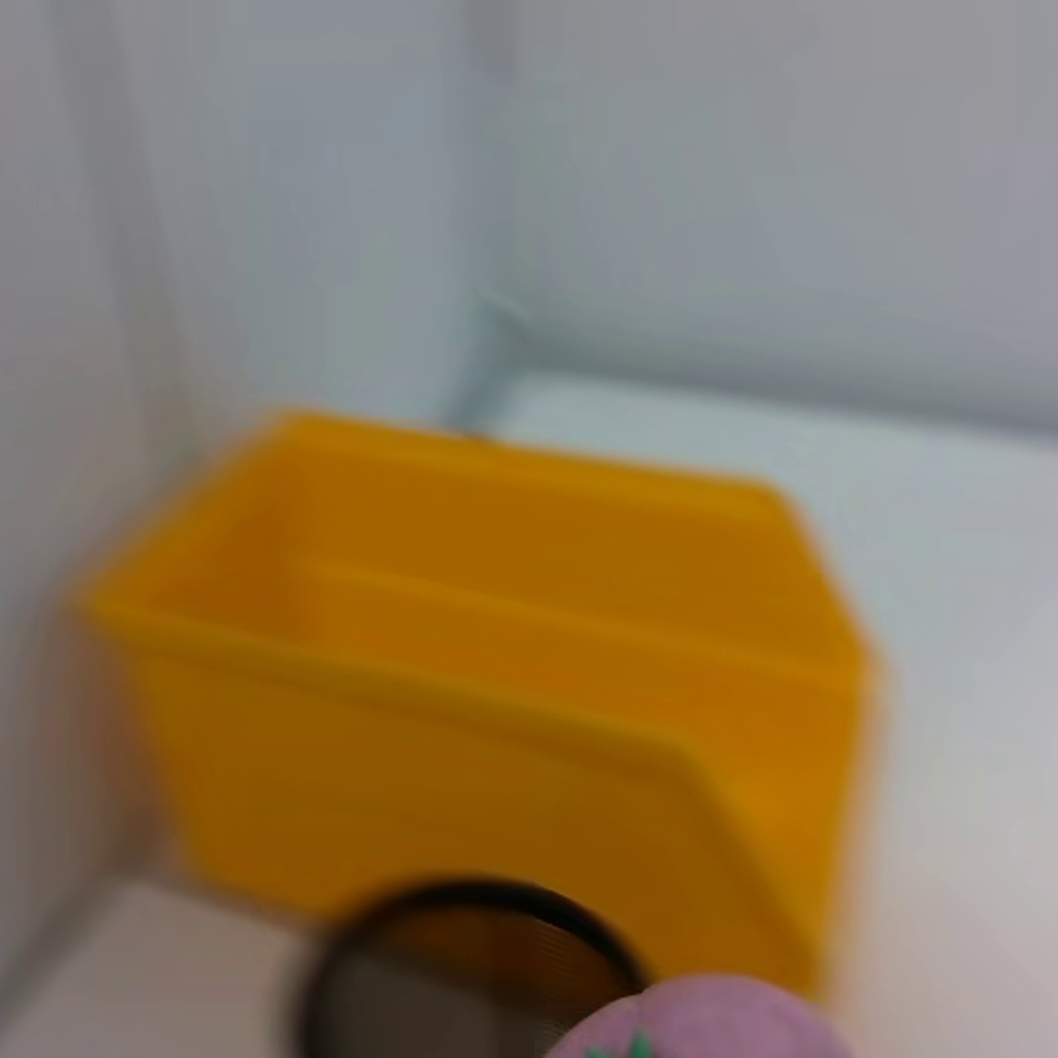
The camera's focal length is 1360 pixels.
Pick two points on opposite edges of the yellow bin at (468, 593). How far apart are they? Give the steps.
Physical size ≈ 22.7 cm
Edge pixels: (111, 634), (853, 751)
Size in the image = √((853 - 111)² + (751 - 634)²) = 751 px
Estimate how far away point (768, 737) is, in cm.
45.1
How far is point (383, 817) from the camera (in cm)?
39.6
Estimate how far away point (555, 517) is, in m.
0.463
